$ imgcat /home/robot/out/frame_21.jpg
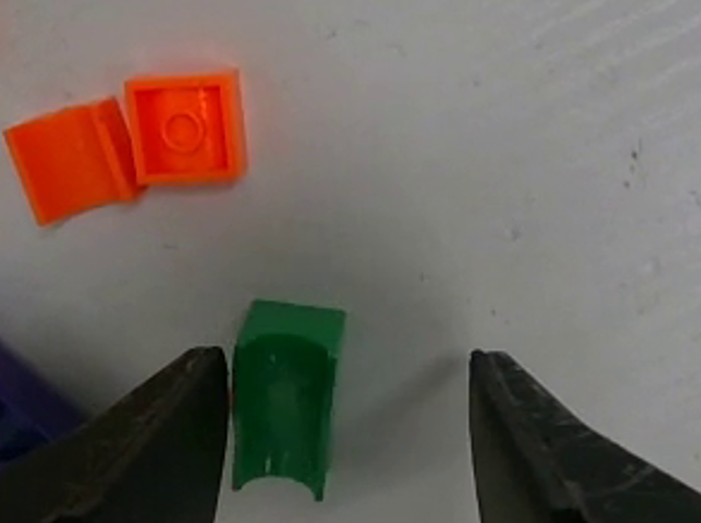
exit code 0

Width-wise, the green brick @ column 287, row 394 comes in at 0.6 inches.
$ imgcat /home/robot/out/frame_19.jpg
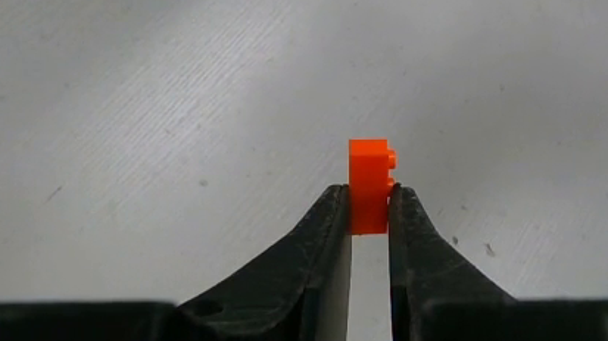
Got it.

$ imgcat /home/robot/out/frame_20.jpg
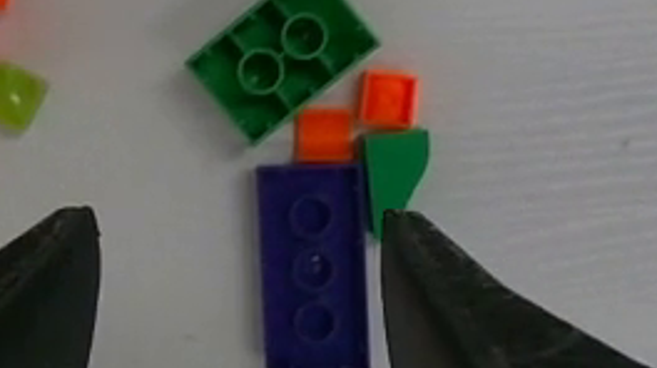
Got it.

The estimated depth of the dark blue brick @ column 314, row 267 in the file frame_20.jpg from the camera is 11.6 inches.
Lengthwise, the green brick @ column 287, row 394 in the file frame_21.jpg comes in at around 1.1 inches.
